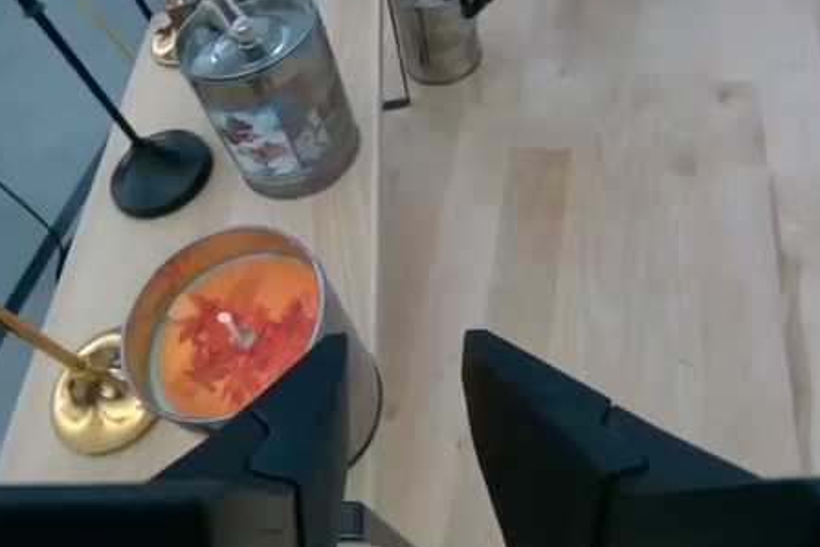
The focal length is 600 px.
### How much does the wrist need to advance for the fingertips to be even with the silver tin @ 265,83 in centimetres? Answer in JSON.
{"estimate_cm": 19.1}

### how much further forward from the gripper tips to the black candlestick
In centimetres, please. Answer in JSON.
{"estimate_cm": 26.6}

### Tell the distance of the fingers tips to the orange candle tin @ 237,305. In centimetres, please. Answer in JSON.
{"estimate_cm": 11.6}

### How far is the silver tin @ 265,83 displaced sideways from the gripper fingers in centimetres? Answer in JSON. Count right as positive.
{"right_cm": -4.9}

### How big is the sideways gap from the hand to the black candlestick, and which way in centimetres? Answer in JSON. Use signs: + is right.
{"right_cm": -12.4}

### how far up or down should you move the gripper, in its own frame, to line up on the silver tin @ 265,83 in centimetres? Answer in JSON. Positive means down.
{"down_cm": -3.3}

